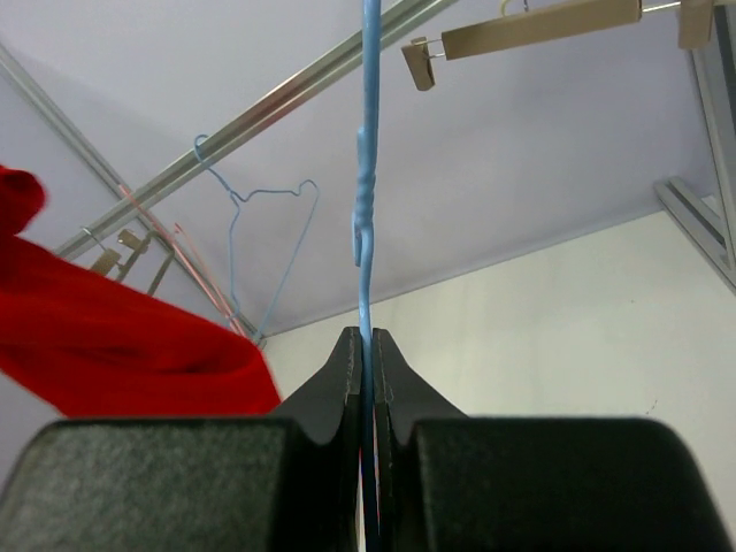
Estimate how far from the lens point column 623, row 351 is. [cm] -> 60.6 cm
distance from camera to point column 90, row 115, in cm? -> 97.9 cm
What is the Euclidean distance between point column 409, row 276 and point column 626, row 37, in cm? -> 59.7 cm
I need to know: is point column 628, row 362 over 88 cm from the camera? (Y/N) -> N
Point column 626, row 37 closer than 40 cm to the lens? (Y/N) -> N
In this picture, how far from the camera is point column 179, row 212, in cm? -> 109.2 cm
